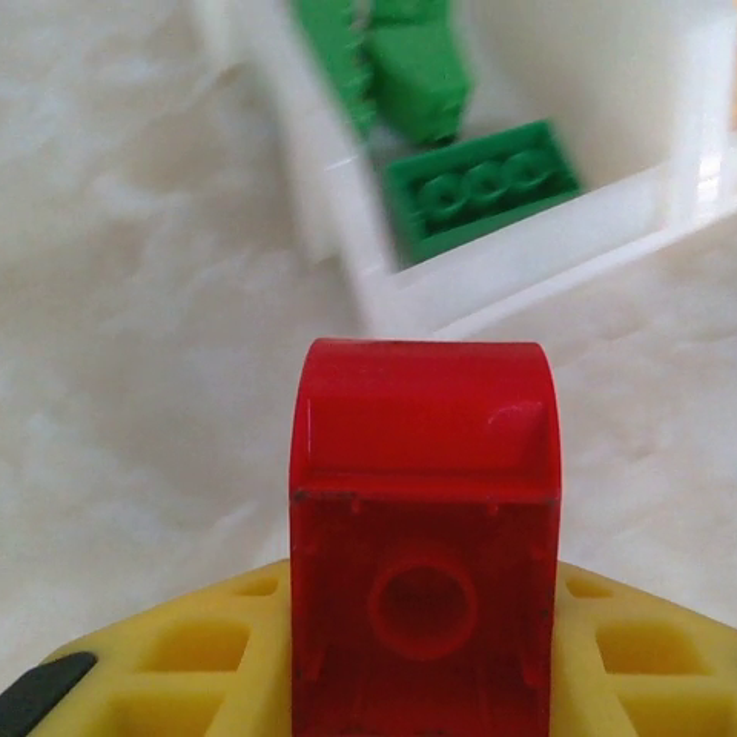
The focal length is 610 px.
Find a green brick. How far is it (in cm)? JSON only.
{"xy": [450, 195], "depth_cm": 20.4}
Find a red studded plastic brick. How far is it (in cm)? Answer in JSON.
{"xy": [427, 464], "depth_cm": 7.2}
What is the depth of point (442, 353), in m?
0.078
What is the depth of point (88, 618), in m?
0.177
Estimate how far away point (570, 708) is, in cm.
5.7
